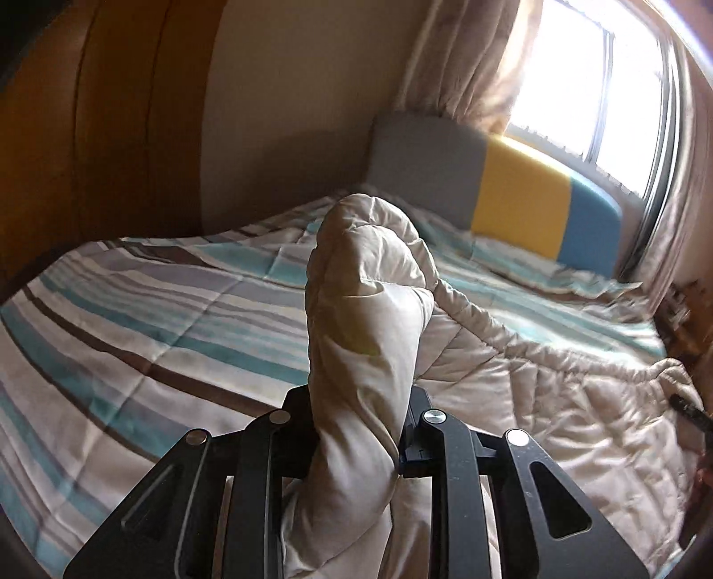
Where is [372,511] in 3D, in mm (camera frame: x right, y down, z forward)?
(4, 61, 62)

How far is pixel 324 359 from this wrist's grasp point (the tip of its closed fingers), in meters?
0.05

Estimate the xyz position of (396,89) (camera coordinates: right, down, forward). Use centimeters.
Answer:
(14.8, -79.8, 83.4)

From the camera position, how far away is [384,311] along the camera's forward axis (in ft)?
0.28

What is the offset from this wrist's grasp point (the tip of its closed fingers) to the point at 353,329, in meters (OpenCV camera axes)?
(-0.001, -0.025, -0.050)

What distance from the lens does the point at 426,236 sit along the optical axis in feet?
2.47

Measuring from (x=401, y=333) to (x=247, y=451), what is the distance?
57mm

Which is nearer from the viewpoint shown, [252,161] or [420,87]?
[420,87]

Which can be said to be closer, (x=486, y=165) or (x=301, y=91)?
(x=486, y=165)

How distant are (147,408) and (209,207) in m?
1.43

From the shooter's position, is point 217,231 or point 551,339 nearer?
point 551,339

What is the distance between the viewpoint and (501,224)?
0.78 meters

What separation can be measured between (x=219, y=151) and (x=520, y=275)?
143.1cm

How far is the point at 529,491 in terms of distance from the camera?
0.140 ft

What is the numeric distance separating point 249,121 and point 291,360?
1.24 meters

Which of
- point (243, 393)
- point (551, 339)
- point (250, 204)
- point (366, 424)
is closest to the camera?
point (366, 424)

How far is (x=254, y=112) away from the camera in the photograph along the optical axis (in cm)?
99.8

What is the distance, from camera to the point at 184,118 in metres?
0.90

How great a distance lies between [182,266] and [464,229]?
76.4cm

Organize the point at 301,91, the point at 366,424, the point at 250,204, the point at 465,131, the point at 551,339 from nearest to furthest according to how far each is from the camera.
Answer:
the point at 366,424 < the point at 551,339 < the point at 465,131 < the point at 301,91 < the point at 250,204

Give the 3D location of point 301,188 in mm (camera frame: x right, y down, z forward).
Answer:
(-254, -496, 1165)

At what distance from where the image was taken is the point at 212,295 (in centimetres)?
32.9

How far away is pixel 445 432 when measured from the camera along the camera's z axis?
0.224ft

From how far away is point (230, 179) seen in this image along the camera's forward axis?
1207 millimetres

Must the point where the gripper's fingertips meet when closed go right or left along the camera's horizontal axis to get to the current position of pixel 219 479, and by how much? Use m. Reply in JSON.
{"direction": "left", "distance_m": 0.040}

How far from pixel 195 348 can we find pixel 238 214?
1.25m

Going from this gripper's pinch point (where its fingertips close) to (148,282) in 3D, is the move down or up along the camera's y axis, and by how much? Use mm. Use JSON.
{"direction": "up", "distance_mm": 58}
